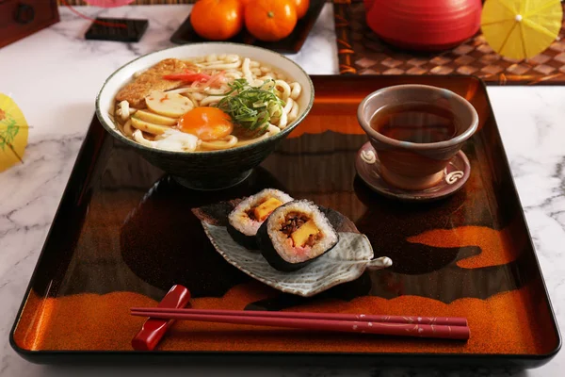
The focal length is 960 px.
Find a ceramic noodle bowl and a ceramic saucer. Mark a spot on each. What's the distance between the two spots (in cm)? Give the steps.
Ceramic noodle bowl: at (205, 161), depth ≈ 72.8 cm
Ceramic saucer: at (424, 195), depth ≈ 75.5 cm
Gap in the image plane ≈ 17.2 cm
Depth gap = 75.5 − 72.8 = 2.7 cm
Total distance = √(gap in the image plane² + depth gap²) = √(17.2² + 2.7²) = 17.4 cm
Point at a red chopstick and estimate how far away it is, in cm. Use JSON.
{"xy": [312, 322], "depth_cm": 64.4}
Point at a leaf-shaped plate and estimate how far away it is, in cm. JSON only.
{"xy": [308, 275], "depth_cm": 68.8}
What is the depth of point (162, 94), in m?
0.816
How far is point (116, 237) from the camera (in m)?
0.740
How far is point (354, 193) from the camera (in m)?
0.780
